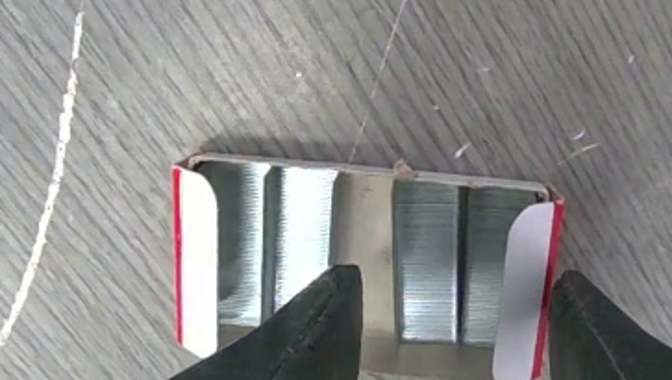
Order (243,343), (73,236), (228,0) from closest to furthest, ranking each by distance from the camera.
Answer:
(243,343)
(228,0)
(73,236)

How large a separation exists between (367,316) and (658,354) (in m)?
0.075

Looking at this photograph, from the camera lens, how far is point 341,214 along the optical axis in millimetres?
154

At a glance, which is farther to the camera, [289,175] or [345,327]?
[289,175]

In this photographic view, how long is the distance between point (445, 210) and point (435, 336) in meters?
0.027

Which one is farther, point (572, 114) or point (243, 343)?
point (572, 114)

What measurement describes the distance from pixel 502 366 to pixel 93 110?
93 mm

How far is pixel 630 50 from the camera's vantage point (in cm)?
13.9

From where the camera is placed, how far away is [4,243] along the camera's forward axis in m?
0.174

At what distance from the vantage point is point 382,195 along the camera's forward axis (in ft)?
0.496

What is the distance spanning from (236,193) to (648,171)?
3.07 inches

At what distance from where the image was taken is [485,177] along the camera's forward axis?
151mm

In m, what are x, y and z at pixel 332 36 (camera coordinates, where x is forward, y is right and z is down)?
(0.147, 0.000, -0.028)

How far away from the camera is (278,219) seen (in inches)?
6.15

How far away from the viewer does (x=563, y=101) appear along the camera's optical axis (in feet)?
0.472

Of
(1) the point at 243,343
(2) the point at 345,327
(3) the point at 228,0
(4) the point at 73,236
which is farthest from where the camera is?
(4) the point at 73,236

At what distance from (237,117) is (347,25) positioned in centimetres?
2.8

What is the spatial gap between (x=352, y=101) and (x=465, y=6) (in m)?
0.027

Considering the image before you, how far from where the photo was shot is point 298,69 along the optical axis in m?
0.151

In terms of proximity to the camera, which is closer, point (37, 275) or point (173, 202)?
point (173, 202)

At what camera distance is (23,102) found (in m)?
0.162

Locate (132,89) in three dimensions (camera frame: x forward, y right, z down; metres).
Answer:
(0.158, -0.037, -0.019)

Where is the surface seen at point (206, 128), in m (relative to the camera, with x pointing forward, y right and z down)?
(0.158, -0.024, -0.012)
